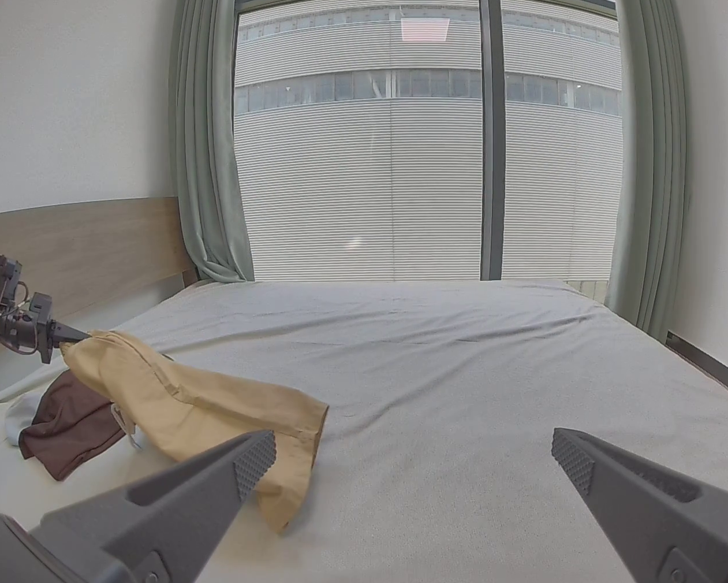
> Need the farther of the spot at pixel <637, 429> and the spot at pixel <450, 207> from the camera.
The spot at pixel <450, 207> is the farther one.
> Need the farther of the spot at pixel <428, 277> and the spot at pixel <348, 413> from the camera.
The spot at pixel <428, 277> is the farther one.
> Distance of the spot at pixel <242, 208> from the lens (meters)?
Approximately 1.54 m.
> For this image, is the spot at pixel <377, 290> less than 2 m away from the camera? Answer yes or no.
yes
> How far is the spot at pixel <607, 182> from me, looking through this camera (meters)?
Approximately 1.19 m.
